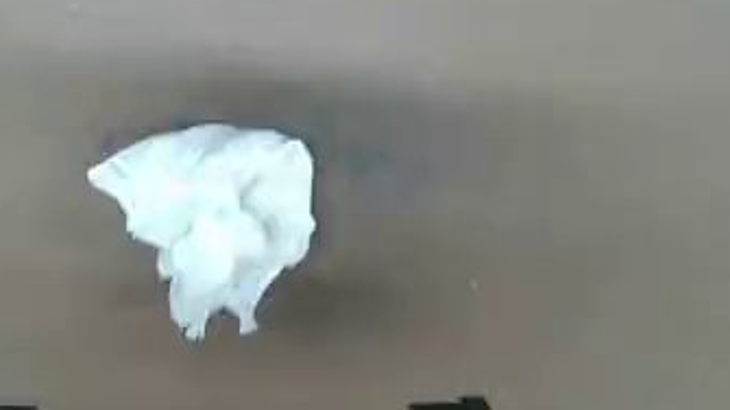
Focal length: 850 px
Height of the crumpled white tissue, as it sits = 4 centimeters.
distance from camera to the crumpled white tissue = 31 centimeters.
